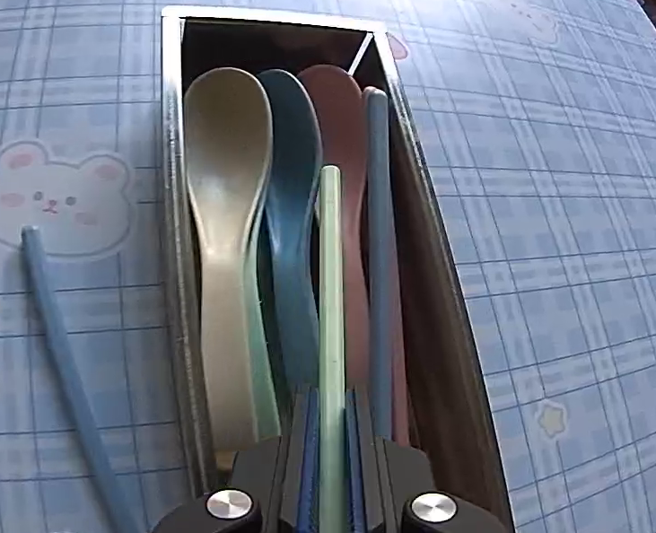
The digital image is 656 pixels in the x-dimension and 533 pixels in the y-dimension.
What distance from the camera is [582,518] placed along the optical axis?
20.7 cm

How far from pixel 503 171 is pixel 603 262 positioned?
2.89 inches

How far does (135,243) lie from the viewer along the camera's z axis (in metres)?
0.197

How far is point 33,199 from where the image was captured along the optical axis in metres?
0.191

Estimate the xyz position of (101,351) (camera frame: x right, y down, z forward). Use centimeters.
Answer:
(-7.8, 2.9, 17.8)

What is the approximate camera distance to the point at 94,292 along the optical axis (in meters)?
0.185

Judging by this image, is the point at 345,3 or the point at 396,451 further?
the point at 345,3

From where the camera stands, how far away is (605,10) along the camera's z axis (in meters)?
0.396

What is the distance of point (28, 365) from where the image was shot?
0.550 ft

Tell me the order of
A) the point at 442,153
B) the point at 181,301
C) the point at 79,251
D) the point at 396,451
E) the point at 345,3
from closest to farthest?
the point at 396,451, the point at 181,301, the point at 79,251, the point at 442,153, the point at 345,3

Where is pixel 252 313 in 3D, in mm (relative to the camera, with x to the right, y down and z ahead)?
(-24, 15, 176)

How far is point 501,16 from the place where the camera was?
1.090 feet

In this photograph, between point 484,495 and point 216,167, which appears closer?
point 484,495

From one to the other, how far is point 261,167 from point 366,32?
0.080 meters

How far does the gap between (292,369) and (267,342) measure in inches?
0.47

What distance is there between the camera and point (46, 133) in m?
0.202

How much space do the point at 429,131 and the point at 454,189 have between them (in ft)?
0.111

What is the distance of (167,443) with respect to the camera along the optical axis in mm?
173

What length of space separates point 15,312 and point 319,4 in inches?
8.70

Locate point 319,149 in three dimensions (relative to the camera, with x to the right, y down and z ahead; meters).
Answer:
(-0.003, -0.044, 0.207)

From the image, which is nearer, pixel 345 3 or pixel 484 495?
pixel 484 495

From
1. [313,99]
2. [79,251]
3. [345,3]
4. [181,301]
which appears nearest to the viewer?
[181,301]

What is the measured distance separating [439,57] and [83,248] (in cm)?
21.4
